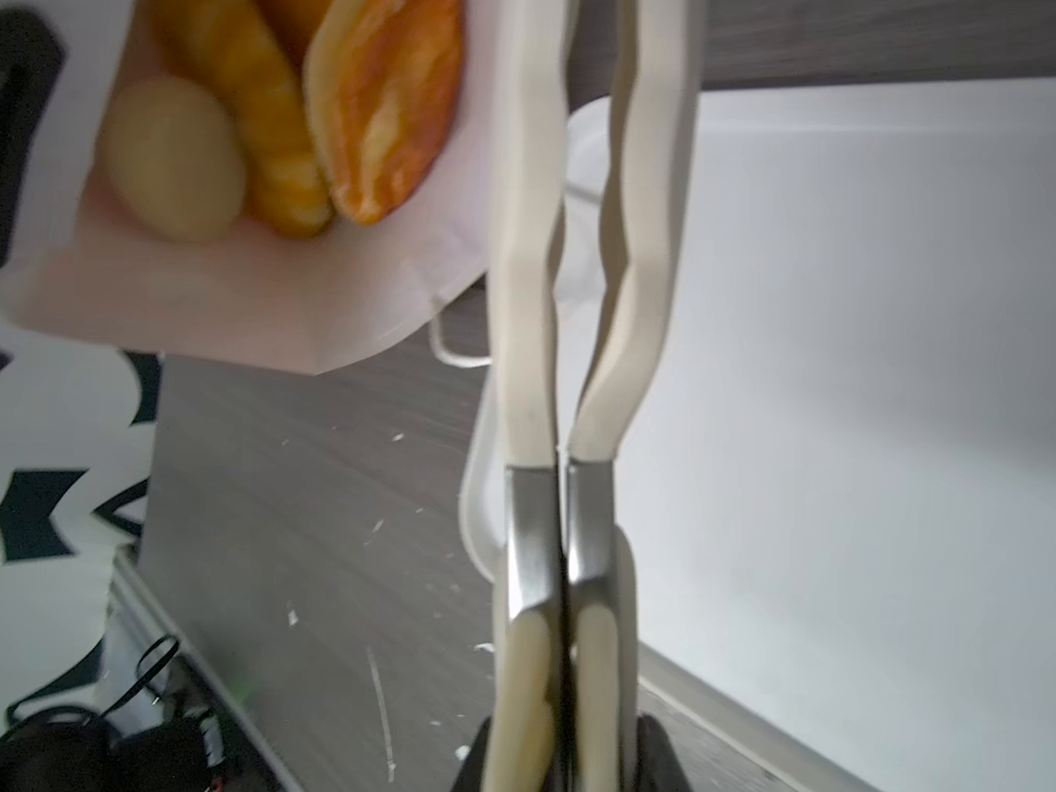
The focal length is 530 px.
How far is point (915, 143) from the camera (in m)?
0.180
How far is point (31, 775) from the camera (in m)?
0.355
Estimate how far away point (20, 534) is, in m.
0.567
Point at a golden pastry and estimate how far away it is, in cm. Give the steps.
Position in the image: (385, 50)
Edge pixels: (305, 93), (456, 93)
Size in the image = 456 - 305 = 151 px
Real size ≈ 7.9 cm
Depth = focal length × real size / size in the image = 530 × 7.9 / 151 = 27.7 cm
